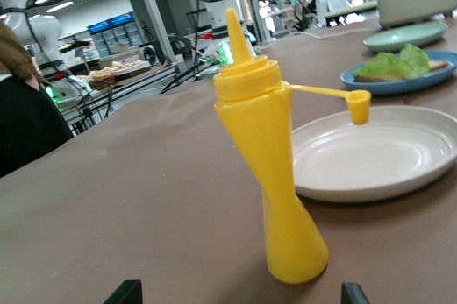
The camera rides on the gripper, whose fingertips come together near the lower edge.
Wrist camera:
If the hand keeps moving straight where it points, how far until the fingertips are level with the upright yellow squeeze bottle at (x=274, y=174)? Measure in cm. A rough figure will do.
4 cm

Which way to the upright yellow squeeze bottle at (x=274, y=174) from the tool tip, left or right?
right

